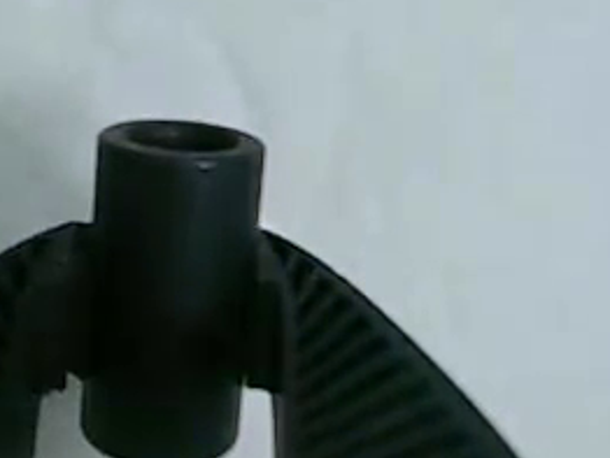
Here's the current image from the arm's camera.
Question: For this image, determine the depth of the surface at [592, 291].
Answer: about 15.9 cm

Question: Measure the straight-line distance from the surface at [227, 431] to the surface at [364, 426].
Answer: about 3.5 cm

Question: Camera distance of the black cylindrical sleeve located at [175, 187]?
Answer: about 11.8 cm

Question: When you look at this picture and think about how far things are from the camera, which would you say is nearer, the surface at [227, 431] or the surface at [443, 110]?
Answer: the surface at [227, 431]

Question: What's the camera's distance to the surface at [322, 375]?
Answer: about 10.8 cm

Question: From the black cylindrical sleeve located at [175, 187], how far is the surface at [592, 291]?
Answer: about 7.0 cm

Question: I want to know how far the surface at [229, 282] is from the camera.
Answer: about 12.4 cm

Question: What's the camera's distance to the surface at [364, 426]?
Answer: about 10.0 cm

